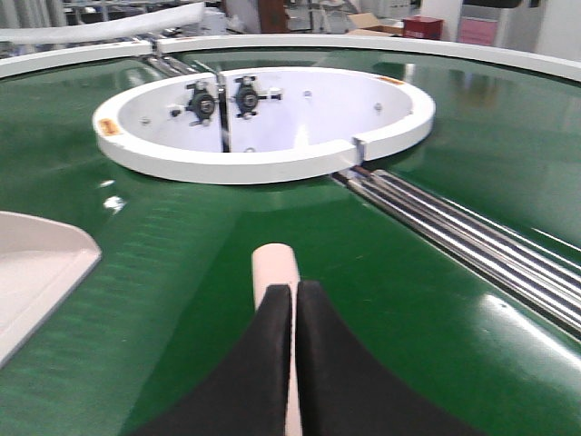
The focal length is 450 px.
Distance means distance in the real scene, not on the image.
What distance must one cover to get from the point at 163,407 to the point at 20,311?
0.187 metres

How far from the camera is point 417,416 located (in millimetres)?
62

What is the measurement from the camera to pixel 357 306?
0.424m

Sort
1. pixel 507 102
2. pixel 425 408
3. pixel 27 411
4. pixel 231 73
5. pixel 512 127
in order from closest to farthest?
pixel 425 408
pixel 27 411
pixel 512 127
pixel 507 102
pixel 231 73

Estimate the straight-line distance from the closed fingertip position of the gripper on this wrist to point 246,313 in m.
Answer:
0.308

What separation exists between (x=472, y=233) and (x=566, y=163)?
0.302 m

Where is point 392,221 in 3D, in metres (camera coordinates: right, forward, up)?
(0.124, 0.562, -0.024)

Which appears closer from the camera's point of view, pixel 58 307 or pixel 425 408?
pixel 425 408

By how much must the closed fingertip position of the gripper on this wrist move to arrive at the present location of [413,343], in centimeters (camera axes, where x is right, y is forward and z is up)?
(10.1, 26.3, -9.0)

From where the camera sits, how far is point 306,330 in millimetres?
94

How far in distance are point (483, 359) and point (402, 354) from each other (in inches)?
2.53

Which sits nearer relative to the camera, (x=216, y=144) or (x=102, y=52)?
(x=216, y=144)

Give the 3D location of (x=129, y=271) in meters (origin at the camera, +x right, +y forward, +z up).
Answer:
(-0.173, 0.473, -0.073)

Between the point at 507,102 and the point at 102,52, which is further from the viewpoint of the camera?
the point at 102,52

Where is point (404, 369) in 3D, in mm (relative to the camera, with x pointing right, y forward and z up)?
(88, 361, -134)

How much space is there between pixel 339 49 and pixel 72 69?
2.822 ft

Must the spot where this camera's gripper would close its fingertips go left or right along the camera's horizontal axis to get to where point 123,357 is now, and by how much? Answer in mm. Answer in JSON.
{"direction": "left", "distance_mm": 140}

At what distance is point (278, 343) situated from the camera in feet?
0.285

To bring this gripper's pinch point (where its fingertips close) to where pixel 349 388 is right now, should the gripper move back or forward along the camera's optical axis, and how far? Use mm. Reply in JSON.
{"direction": "back", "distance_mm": 50}

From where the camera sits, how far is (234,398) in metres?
0.068

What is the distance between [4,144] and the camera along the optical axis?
0.783 meters

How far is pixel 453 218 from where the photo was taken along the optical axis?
56.7cm

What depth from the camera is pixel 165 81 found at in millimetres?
1014

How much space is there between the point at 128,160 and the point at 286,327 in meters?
0.633

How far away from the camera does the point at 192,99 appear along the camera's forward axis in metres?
1.039

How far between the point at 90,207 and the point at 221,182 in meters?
0.174

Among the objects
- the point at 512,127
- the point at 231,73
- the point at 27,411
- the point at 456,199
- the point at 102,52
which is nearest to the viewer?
the point at 27,411
